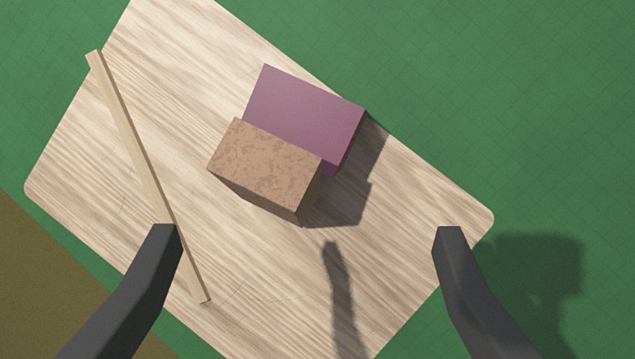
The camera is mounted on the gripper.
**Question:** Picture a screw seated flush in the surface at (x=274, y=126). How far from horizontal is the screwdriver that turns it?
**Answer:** About 90°

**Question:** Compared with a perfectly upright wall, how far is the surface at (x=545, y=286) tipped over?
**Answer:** About 90°

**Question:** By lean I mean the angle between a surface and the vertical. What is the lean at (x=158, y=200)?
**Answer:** About 89°

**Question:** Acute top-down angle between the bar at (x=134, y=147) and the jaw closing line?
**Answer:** About 67°

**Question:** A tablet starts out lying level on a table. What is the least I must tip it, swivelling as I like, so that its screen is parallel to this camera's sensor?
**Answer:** About 12°

